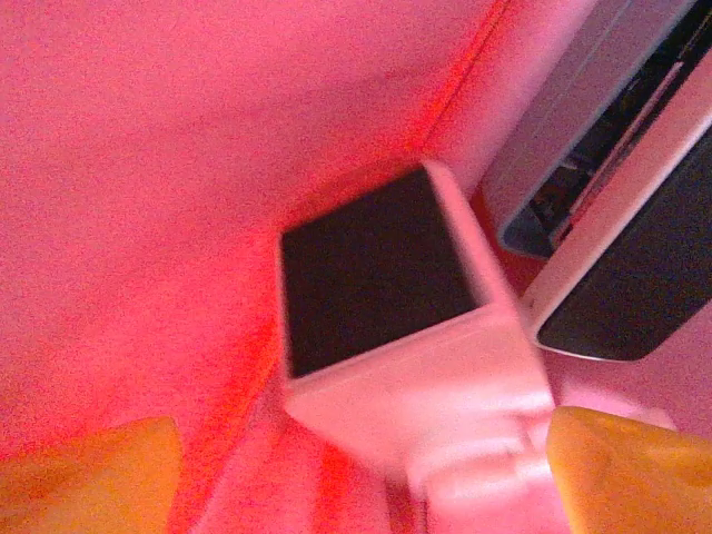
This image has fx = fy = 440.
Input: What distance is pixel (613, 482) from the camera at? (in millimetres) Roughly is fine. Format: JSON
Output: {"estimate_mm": 72}
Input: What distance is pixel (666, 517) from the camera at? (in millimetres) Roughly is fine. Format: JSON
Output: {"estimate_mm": 60}
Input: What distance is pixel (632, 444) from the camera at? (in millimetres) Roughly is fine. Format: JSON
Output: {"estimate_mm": 72}
